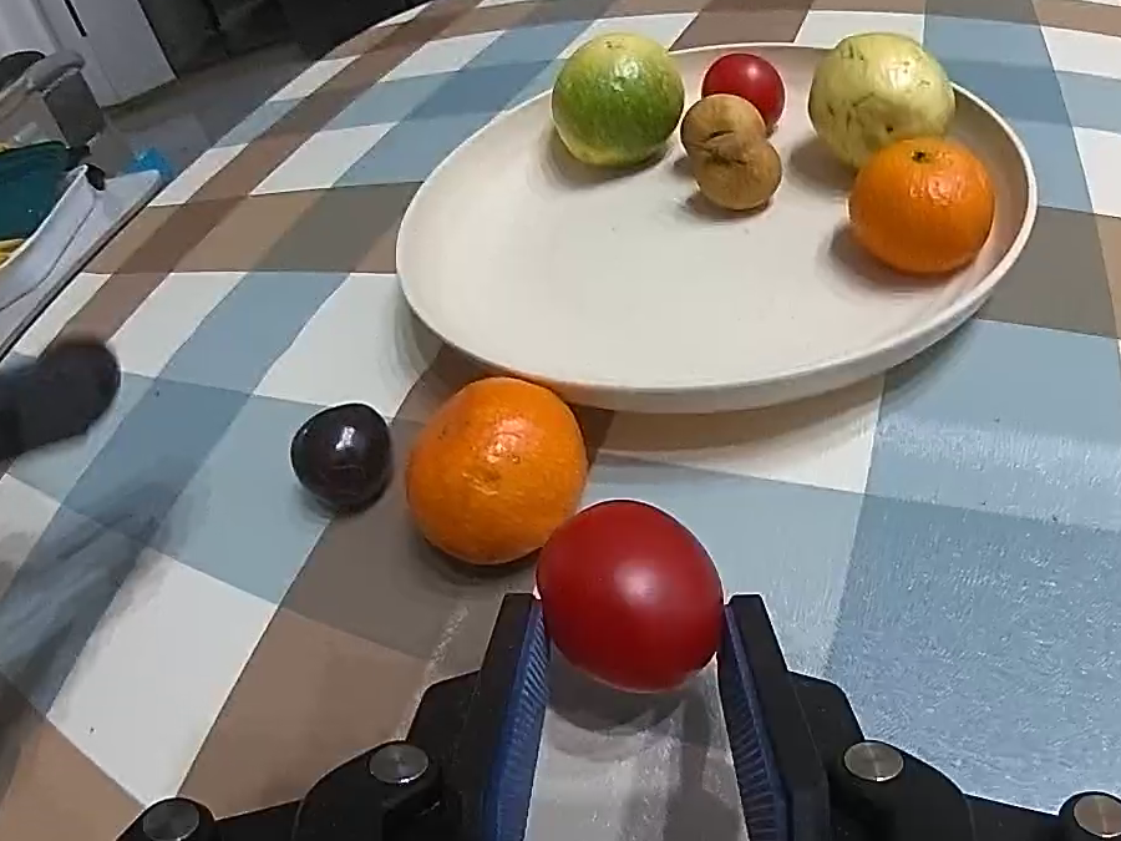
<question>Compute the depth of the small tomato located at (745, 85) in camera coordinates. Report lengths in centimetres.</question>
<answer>About 25.3 centimetres.</answer>
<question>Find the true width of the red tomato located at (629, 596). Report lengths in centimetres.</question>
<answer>Around 3.2 centimetres, I'd say.</answer>
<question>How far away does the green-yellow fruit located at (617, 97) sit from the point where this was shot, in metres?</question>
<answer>Somewhere near 0.243 metres.</answer>
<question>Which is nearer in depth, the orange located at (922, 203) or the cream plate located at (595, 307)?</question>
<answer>I'd say the orange.</answer>
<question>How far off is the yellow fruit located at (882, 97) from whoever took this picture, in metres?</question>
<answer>It's roughly 0.205 metres from the lens.</answer>
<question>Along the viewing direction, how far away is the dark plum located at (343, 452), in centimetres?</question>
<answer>Around 18.1 centimetres.</answer>
